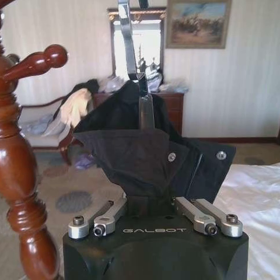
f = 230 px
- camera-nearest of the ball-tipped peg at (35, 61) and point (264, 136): the ball-tipped peg at (35, 61)
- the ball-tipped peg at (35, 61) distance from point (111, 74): 3.14m
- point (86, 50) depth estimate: 3.22m
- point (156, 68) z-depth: 3.25m
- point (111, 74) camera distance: 3.33m
